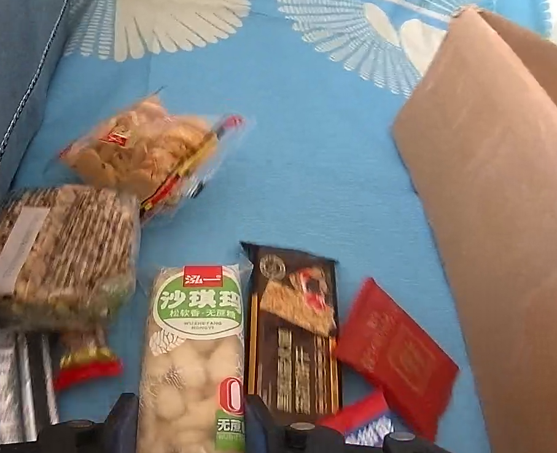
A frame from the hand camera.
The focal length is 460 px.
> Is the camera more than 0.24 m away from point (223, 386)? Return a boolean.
false
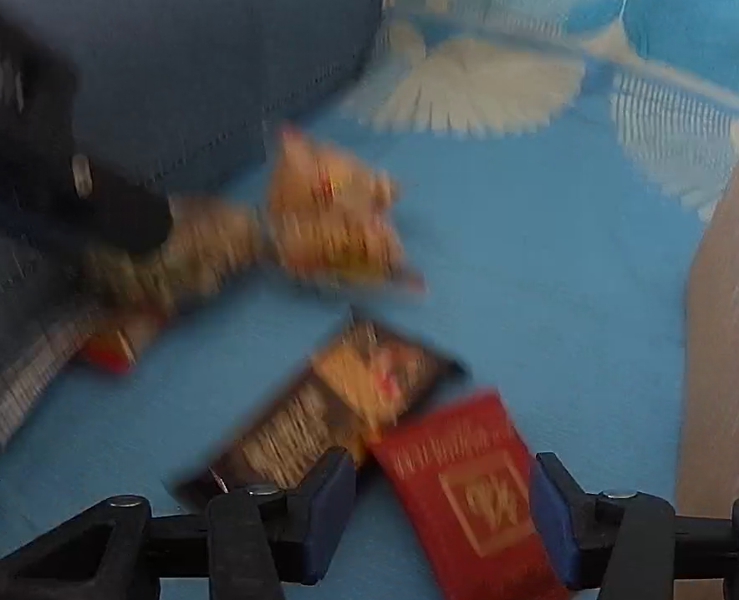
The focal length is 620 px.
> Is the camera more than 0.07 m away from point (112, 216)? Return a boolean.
true
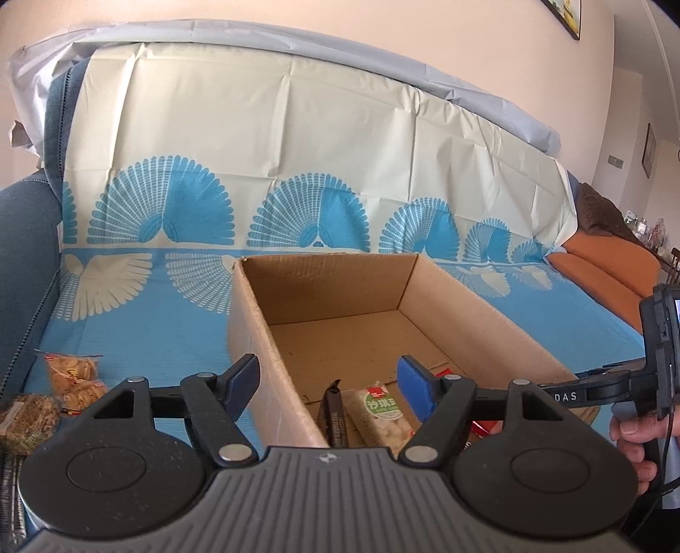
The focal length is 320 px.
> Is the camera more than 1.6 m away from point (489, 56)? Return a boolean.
false
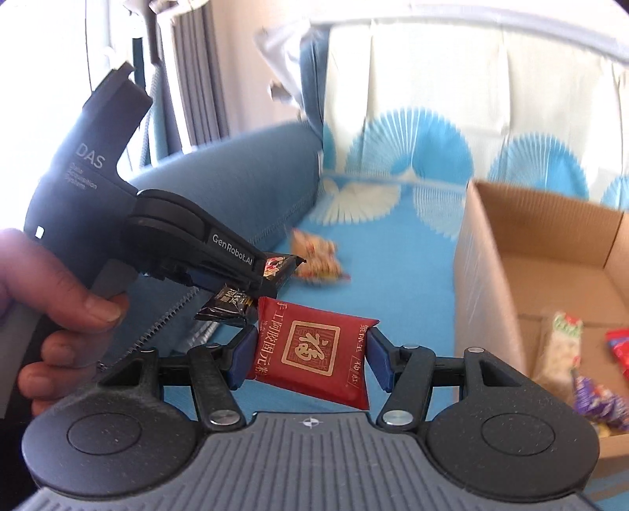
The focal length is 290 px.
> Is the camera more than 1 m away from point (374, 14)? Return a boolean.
false
